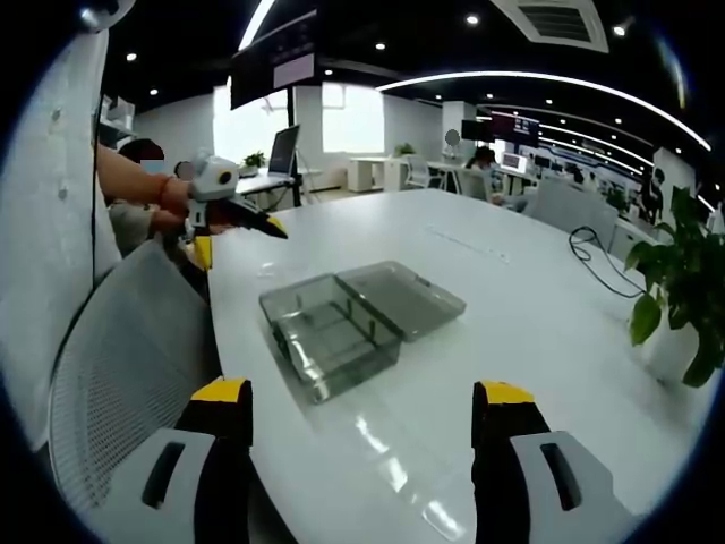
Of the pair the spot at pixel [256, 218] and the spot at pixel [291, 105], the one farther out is the spot at pixel [291, 105].
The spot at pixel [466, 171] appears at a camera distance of 1.90 m.
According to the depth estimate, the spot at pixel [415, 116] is 5.26 m from the camera.
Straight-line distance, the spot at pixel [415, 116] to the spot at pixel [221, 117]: 4.76 m.
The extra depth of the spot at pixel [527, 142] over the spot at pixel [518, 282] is 1.46 m.
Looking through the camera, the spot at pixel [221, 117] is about 3.38 m away.
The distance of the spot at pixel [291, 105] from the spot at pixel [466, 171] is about 1.64 m.
